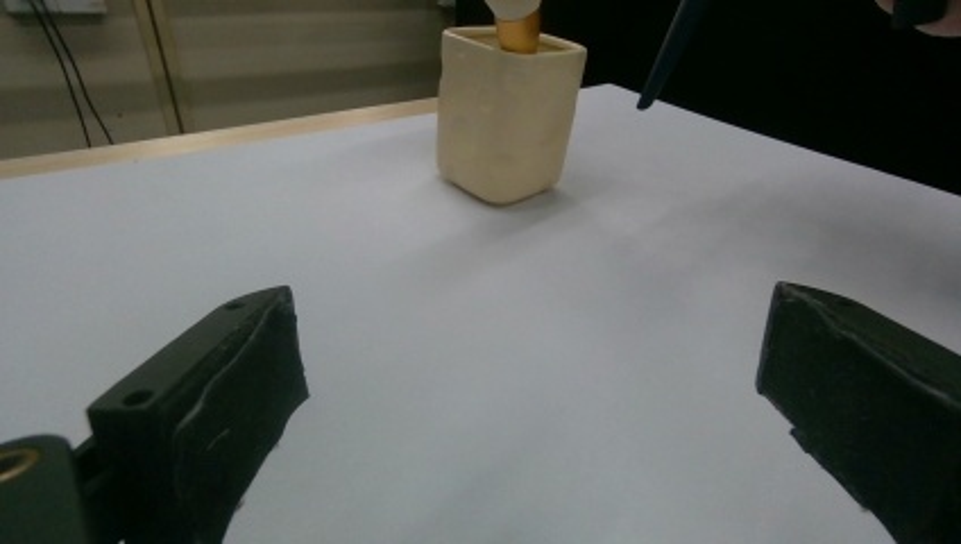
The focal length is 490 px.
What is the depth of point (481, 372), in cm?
23.0
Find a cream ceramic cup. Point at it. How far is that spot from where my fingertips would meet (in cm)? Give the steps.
Where the fingertips would meet: pixel (523, 304), depth ~ 11.4 cm
Cream ceramic cup: pixel (508, 91), depth ~ 31.2 cm
Ahead = object depth - fingertip depth = 31.2 - 11.4 = 19.8 cm
Right of the fingertips ~ 0.8 cm
Down from the fingertips ~ -12.2 cm
Straight-line distance = sqrt(ahead**2 + right**2 + down**2) = sqrt(19.8**2 + 0.8**2 + (-12.2)**2) = 23.3 cm
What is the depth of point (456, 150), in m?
0.359
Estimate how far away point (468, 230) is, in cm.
33.6
